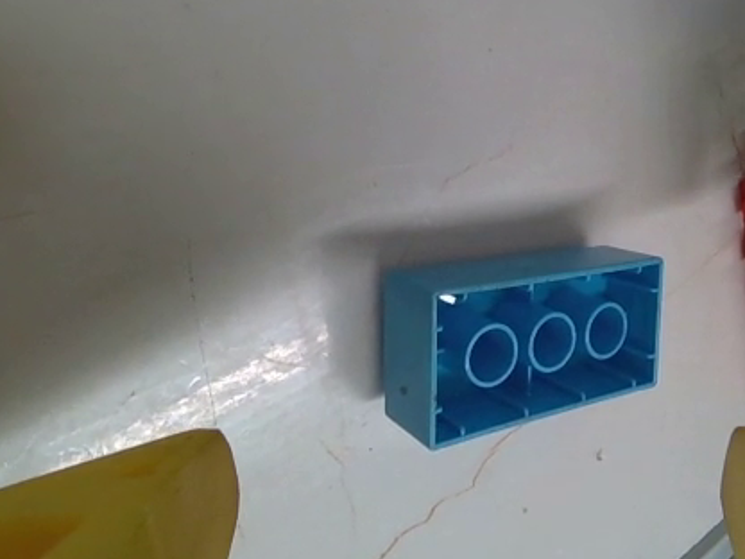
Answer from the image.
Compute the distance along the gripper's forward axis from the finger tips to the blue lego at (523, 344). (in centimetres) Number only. 5.1
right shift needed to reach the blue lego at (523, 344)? Yes
